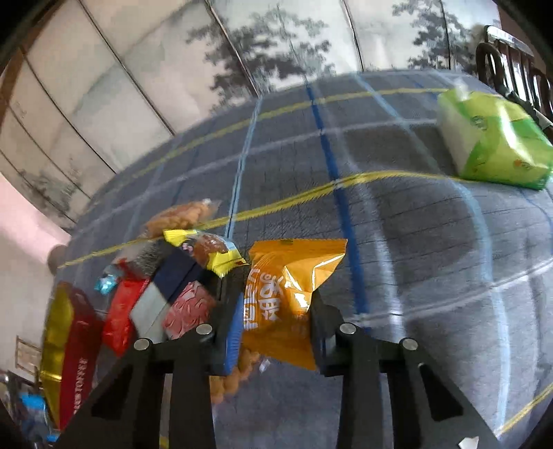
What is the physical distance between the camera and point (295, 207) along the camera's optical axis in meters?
0.19

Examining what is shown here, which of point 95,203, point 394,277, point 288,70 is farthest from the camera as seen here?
point 288,70

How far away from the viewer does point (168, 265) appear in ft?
0.59

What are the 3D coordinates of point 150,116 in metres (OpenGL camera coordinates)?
(-0.639, 0.605, -0.827)

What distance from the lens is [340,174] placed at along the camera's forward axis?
0.627ft

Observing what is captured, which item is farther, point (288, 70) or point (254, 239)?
point (288, 70)

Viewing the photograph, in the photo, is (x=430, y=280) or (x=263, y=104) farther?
(x=263, y=104)

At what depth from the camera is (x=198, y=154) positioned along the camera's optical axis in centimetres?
33.1

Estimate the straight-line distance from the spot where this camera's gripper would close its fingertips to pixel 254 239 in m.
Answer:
0.07

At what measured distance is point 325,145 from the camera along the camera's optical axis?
22.4cm

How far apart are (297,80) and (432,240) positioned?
35.62 inches

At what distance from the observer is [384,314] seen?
11.3 cm

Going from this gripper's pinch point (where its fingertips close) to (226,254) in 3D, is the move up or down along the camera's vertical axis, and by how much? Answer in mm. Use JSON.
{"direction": "up", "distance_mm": 21}

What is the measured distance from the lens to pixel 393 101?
0.794 feet

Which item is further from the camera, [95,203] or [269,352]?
[95,203]

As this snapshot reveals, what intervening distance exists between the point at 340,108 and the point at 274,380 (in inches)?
13.20

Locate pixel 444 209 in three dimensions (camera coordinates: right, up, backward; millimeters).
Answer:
(138, 20, -131)

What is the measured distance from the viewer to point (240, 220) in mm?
202

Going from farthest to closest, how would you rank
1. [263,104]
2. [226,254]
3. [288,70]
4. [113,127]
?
1. [113,127]
2. [288,70]
3. [263,104]
4. [226,254]

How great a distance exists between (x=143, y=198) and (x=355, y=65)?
3.198 ft

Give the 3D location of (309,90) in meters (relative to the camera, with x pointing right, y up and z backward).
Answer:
(0.066, 0.283, -0.344)

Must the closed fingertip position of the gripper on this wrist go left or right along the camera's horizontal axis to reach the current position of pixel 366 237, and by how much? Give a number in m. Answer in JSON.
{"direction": "right", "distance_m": 0.066}

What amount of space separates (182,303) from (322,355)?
121mm

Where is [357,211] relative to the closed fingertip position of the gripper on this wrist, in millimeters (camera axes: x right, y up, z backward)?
(65, 55, -32)

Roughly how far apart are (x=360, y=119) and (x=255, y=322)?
0.27 metres

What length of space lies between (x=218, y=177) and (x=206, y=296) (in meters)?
0.17

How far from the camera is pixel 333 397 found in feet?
0.32
